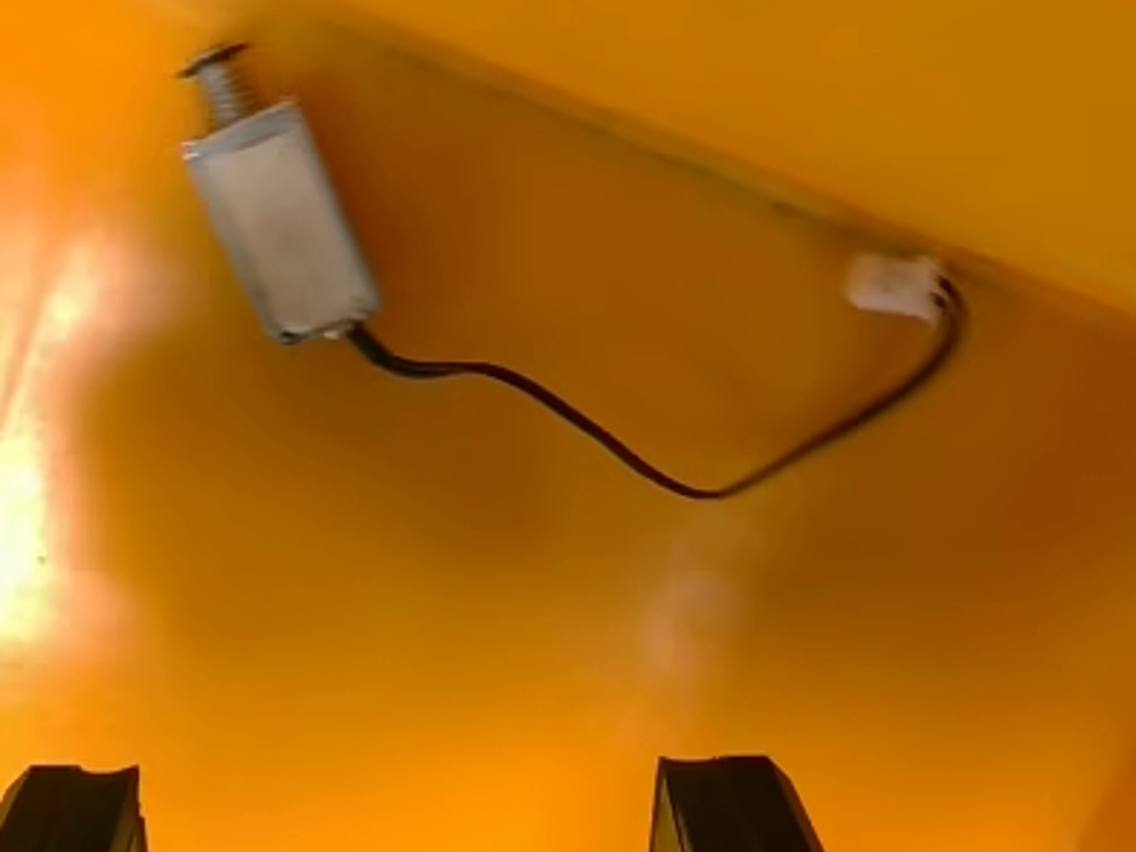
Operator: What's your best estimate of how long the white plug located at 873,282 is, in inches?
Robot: 0.4
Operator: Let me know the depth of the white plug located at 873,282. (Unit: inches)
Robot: 4.6
